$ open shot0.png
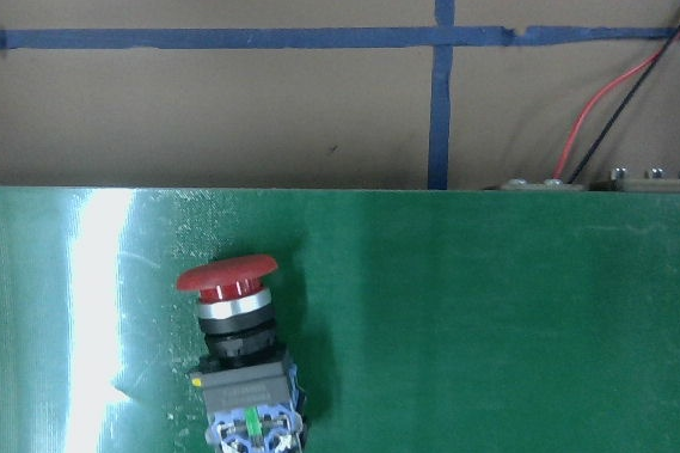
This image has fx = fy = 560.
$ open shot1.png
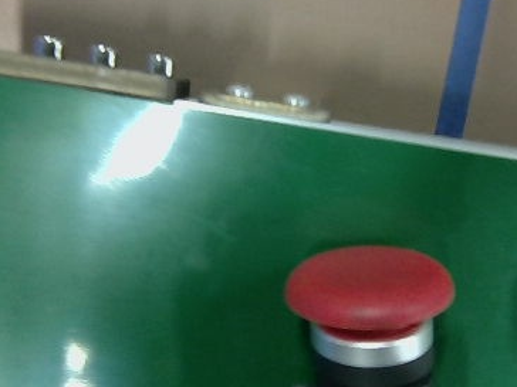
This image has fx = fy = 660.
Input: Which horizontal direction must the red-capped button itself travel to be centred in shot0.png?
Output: right
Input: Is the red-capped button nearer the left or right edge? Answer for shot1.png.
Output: right
